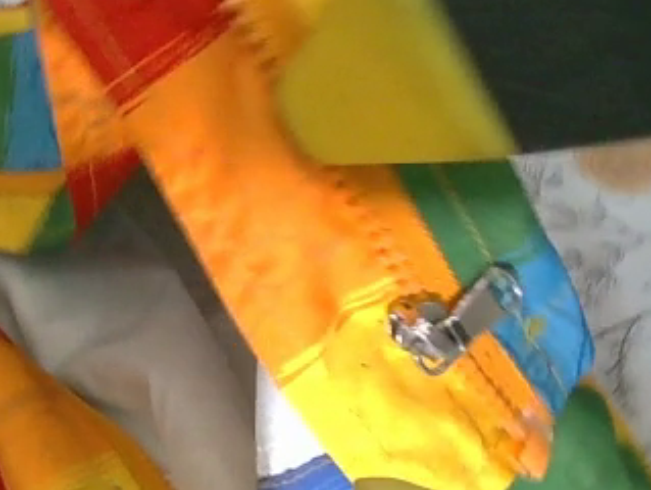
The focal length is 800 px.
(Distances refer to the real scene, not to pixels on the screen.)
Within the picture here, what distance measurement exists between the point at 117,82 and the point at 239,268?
4.0 cm

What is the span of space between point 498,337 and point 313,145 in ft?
0.169

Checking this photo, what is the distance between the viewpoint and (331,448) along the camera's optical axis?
142 mm

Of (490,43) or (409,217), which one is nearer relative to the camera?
(490,43)

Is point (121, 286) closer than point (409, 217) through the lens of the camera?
No

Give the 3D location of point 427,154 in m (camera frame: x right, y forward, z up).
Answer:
(0.014, 0.116, 0.013)

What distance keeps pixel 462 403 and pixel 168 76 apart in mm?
79

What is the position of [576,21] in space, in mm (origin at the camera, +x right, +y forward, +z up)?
(31, 103, 28)

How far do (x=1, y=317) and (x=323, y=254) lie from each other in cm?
20.8

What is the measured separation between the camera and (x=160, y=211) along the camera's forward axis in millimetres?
332

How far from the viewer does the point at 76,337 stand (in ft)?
0.949

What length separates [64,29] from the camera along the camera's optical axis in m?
0.138

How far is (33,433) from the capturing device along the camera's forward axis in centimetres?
23.9

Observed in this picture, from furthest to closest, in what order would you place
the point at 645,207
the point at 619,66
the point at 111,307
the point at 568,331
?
the point at 645,207 → the point at 111,307 → the point at 568,331 → the point at 619,66

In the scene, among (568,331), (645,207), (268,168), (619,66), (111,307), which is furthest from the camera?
(645,207)

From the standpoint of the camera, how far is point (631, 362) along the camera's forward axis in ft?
1.039

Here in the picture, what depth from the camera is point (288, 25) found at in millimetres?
131

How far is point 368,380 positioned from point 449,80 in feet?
0.192

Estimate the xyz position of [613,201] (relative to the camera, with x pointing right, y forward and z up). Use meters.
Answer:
(0.125, 0.365, 0.019)

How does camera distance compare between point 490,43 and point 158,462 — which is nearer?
point 490,43

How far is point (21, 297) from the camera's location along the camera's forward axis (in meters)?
0.306

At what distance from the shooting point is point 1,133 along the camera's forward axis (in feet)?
1.112

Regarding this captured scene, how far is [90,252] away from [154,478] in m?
0.109
